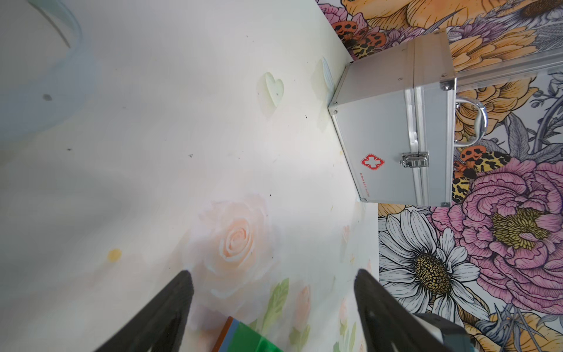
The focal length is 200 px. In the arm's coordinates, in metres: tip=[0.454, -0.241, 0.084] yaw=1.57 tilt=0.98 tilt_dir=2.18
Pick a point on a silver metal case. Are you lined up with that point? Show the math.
Silver metal case: pixel (393, 131)
Spot straight below the gripper: (193, 246)
Offset right in the image ≈ 0.290 m
Offset up in the image ≈ 0.115 m
Image right, in the arm's axes = (cos(yaw), sin(yaw)) = (cos(1.57), sin(1.57)) = (0.001, 1.000)
Image up, in the arm's axes = (-sin(yaw), cos(yaw)) = (-1.000, 0.001)
Move = offset right · image right + offset up · image up = 0.290 · (0.001, 1.000) + 0.115 · (-1.000, 0.001) = (-0.115, 0.290) m
Goal = tip + move = (0.454, -0.241) + (-0.115, 0.290) = (0.339, 0.049) m
Length of the move = √((-0.115)² + 0.290²) = 0.312 m
Lined up (within 0.02 m)? 0.312 ≥ 0.02, so no
